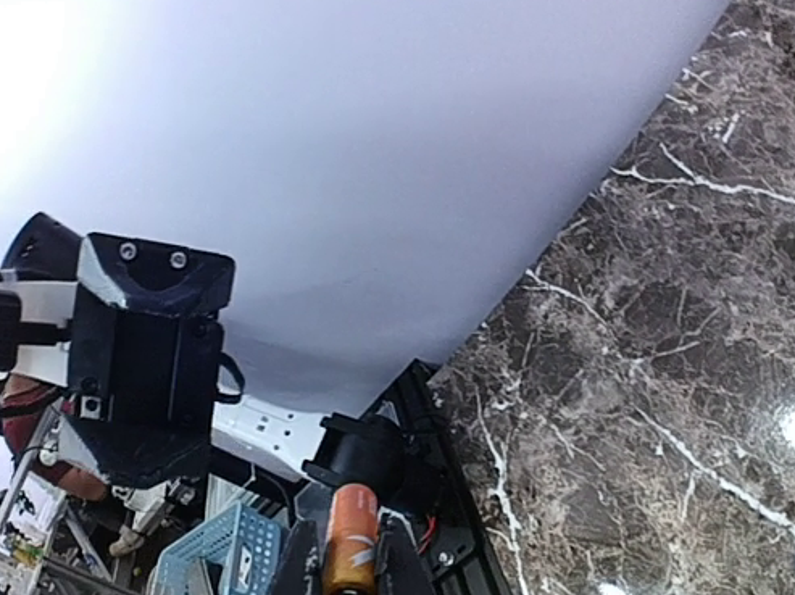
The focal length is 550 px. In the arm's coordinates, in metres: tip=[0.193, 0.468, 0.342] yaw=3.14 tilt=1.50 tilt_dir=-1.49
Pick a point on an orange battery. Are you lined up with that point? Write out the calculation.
Orange battery: at (349, 558)
Going straight down, the gripper lands at: (348, 541)
Offset right in the picture ~ 0.005 m
Offset up in the picture ~ -0.007 m
Picture right, in the arm's axes = (cos(yaw), sin(yaw)) = (cos(3.14), sin(3.14)) = (-1.000, 0.002)
Picture up, in the arm's axes = (-sin(yaw), cos(yaw)) = (-0.002, -1.000)
Move = offset right * picture right + offset up * picture up = 0.005 * (-1.000, 0.002) + (-0.007) * (-0.002, -1.000) = (-0.005, 0.007) m
Goal = tip + move = (0.193, 0.468) + (-0.005, 0.007) = (0.188, 0.475) m
Length of the move = sqrt((-0.005)**2 + 0.007**2) = 0.009 m
Lined up (within 0.02 m)? 0.009 < 0.02, so yes
